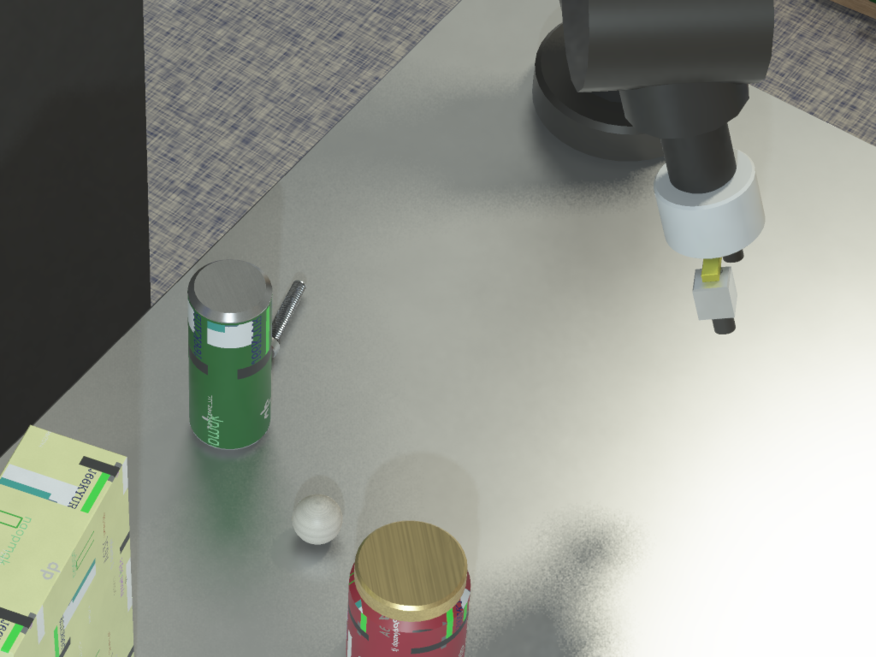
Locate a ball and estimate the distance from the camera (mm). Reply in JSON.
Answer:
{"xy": [317, 518], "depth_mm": 2110}

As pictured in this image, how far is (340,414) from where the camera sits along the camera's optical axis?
220.4cm

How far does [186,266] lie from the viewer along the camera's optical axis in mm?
3221

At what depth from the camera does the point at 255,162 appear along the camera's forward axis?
331.6 centimetres

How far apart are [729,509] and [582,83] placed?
1.244 ft

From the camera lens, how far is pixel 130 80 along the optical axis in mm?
2859

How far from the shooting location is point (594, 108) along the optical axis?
2.35 meters

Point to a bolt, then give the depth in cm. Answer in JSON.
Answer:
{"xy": [286, 313], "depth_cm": 224.4}

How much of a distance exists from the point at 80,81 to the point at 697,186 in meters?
0.93

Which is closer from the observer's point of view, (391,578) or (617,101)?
(391,578)

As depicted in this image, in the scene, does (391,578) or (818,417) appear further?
(818,417)

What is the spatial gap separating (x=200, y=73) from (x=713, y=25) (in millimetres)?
1566

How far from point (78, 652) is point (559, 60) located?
0.68m

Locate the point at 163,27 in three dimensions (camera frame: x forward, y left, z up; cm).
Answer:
(343.5, 28.1, 30.8)

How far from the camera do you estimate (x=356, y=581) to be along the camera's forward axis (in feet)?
6.58

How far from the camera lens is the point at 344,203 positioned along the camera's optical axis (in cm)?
232.9

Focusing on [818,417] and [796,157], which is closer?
[818,417]

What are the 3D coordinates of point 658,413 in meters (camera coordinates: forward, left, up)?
(2.218, -0.146, -0.056)

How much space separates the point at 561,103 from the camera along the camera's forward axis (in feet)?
7.72
